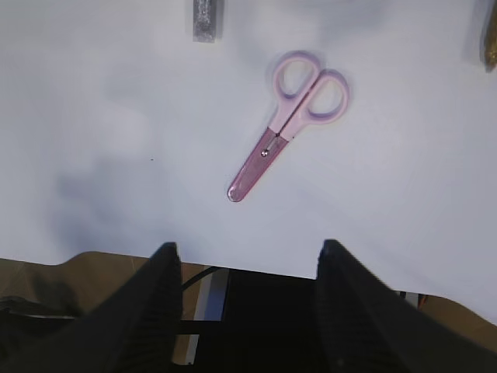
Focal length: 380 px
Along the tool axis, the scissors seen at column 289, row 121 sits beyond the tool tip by 5.9 in.
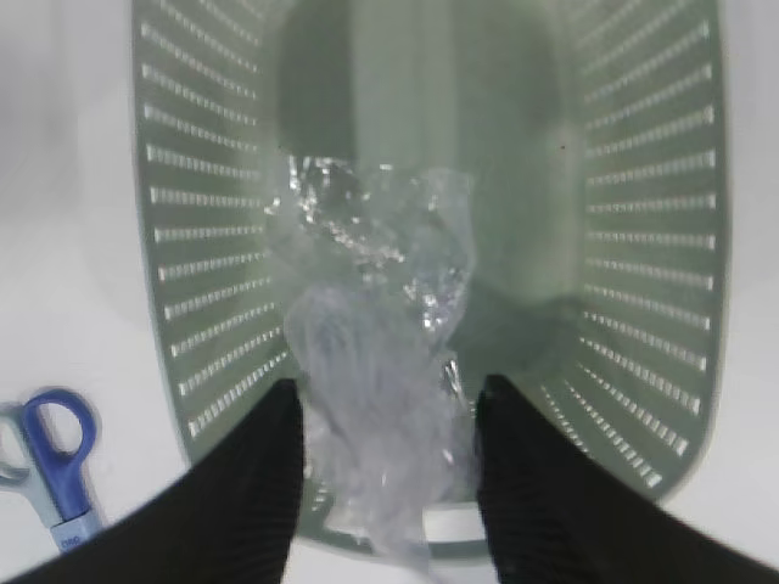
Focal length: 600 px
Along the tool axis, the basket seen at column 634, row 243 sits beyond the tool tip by 3.6 in.
